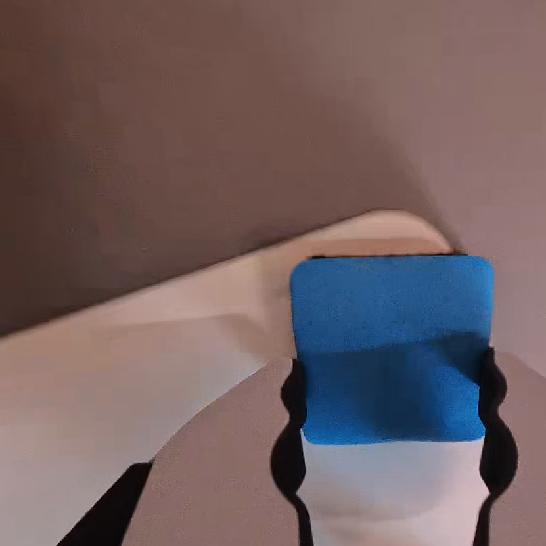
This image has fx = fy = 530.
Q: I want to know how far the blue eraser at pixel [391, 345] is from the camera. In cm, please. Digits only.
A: 12.9
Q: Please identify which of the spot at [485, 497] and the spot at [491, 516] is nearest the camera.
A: spot at [491, 516]
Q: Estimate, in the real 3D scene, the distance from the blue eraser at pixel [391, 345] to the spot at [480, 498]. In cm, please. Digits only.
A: 6.7
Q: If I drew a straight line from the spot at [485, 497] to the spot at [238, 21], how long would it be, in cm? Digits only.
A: 14.9
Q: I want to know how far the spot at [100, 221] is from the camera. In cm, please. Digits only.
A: 16.4
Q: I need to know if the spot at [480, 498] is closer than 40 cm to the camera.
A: yes
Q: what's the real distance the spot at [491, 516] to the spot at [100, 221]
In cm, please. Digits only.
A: 13.0
